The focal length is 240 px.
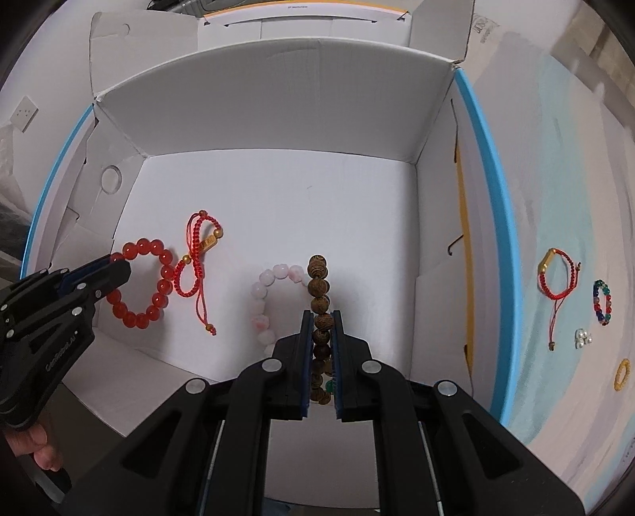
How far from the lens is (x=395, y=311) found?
0.595 feet

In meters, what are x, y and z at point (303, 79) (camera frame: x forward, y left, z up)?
(0.145, 0.016, 0.132)

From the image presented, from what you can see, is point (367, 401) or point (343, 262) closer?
point (367, 401)

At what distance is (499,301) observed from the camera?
0.075 metres

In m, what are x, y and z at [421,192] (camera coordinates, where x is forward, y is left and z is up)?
(0.197, -0.085, 0.058)

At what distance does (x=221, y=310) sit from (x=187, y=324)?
0.037 metres

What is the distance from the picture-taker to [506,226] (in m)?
0.076

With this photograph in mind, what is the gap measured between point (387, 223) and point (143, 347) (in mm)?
258

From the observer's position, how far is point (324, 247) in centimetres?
19.7

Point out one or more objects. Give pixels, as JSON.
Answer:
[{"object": "brown wooden bead bracelet", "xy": [320, 294]}, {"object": "gold ring", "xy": [622, 375]}, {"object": "gold bar", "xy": [556, 278]}, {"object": "pink bead bracelet", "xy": [260, 302]}, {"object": "red bead bracelet", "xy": [159, 286]}, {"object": "red cord bracelet", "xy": [197, 262]}]

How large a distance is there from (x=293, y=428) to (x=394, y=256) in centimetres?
16.4

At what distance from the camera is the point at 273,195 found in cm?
21.2

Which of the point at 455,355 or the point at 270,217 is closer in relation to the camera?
the point at 455,355

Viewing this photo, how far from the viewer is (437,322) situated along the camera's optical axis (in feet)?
0.444

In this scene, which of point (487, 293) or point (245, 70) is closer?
point (487, 293)

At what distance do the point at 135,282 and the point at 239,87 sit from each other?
8.15 inches

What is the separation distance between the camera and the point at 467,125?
10.3 centimetres

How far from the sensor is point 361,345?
0.095m
